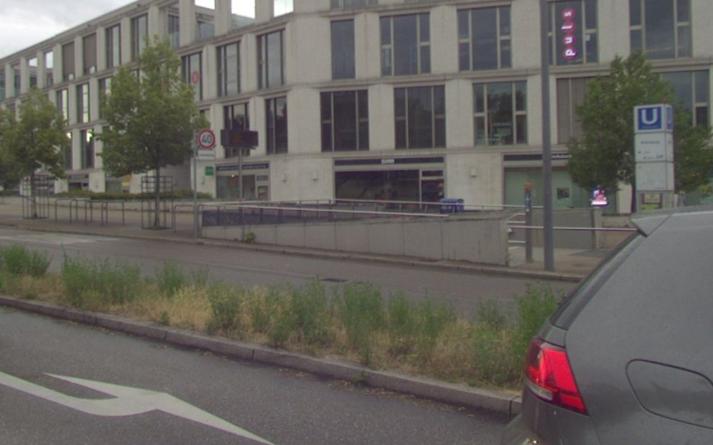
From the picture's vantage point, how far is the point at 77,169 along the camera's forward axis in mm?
59854

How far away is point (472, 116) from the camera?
3869 centimetres

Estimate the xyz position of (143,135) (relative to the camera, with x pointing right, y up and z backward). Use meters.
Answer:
(-7.15, 2.82, -23.14)

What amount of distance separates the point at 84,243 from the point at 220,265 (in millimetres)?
7436

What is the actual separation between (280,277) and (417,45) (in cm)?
2782

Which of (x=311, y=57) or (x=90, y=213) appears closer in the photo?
(x=90, y=213)

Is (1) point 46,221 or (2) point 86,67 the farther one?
(2) point 86,67

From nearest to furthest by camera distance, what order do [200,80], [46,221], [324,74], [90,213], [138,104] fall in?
[138,104] → [46,221] → [90,213] → [324,74] → [200,80]

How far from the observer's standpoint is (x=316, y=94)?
1579 inches

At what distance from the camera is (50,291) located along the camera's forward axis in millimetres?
9186

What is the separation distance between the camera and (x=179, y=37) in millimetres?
48352

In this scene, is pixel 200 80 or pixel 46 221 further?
pixel 200 80

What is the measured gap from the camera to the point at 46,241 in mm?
21002

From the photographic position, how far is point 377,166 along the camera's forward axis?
3953 centimetres

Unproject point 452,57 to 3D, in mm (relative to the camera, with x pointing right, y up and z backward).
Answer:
(5128, 8655, -38534)

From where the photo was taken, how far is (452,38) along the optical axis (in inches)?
1515

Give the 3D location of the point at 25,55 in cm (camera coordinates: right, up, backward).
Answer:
(-3313, 1619, -6735)

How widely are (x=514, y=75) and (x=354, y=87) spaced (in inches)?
334

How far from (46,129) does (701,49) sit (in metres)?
31.0

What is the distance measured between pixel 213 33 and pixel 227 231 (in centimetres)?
2865

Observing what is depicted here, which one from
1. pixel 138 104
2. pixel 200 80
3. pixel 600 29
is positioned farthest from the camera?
pixel 200 80

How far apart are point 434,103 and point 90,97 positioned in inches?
1284

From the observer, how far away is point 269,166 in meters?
42.0
